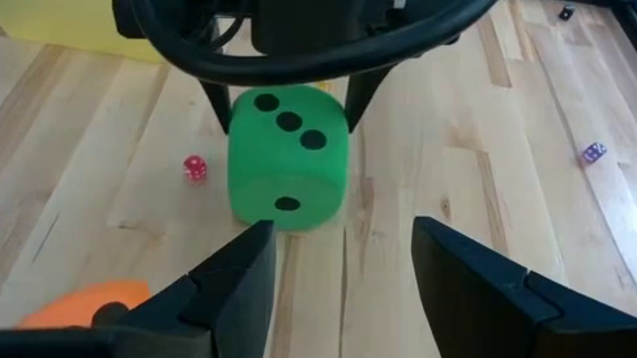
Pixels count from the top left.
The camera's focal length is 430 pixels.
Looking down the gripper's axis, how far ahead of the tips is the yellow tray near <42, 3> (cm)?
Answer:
Roughly 29.4 centimeters
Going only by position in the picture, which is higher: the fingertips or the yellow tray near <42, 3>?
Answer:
The yellow tray near <42, 3>
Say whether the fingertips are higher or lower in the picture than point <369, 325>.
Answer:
Higher
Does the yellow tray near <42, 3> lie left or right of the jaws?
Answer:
Left
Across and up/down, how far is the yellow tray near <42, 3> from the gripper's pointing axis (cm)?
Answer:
24.4 centimeters left and 6.4 centimeters up
